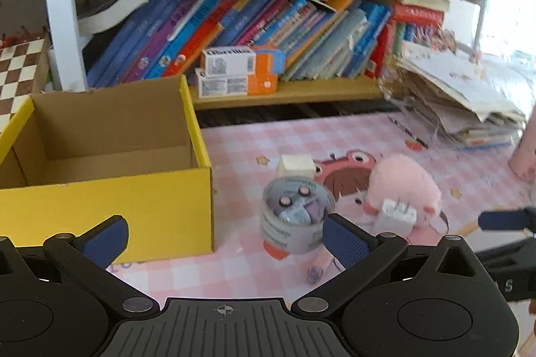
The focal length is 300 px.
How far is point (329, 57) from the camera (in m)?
0.59
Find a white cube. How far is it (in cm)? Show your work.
Pixel: (291, 164)
Edges: (277, 165), (316, 167)
Size in pixels = √((316 − 277)² + (167 − 165)²) = 39 px
Actual size ≈ 4.8 cm
Distance from the camera = focal length × actual size ÷ size in pixels = 300 × 4.8 ÷ 39 = 36.9 cm
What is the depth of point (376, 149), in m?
0.47
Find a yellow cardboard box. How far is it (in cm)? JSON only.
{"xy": [75, 160], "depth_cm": 43.0}
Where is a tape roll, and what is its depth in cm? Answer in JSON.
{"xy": [295, 239], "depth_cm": 29.2}
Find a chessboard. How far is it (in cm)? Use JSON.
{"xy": [10, 73], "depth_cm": 39.9}
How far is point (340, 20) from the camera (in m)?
0.55
